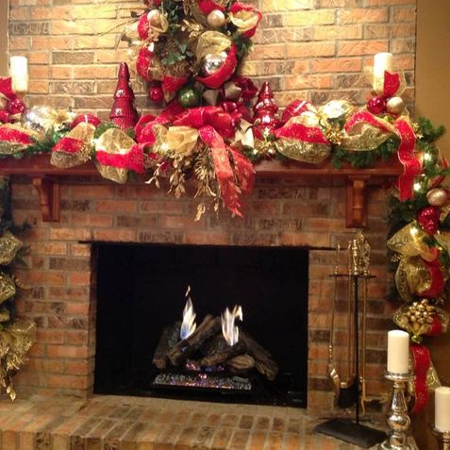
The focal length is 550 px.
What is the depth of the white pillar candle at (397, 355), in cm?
185.6
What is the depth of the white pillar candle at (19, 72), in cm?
232.8
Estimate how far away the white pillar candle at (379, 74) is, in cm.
211.5
